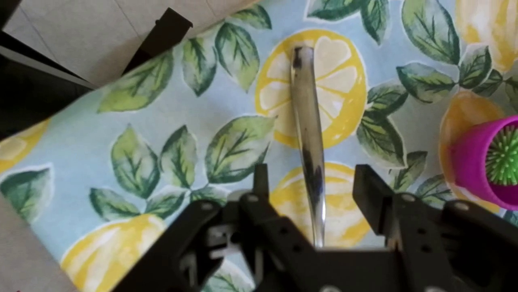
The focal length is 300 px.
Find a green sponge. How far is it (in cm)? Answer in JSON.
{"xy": [502, 152], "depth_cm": 19.1}
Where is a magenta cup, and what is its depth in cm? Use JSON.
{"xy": [470, 148], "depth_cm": 19.1}
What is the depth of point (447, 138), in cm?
21.3
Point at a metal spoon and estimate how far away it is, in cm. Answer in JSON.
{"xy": [304, 101], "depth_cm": 18.5}
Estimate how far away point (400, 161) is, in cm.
20.7
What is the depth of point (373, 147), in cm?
20.3
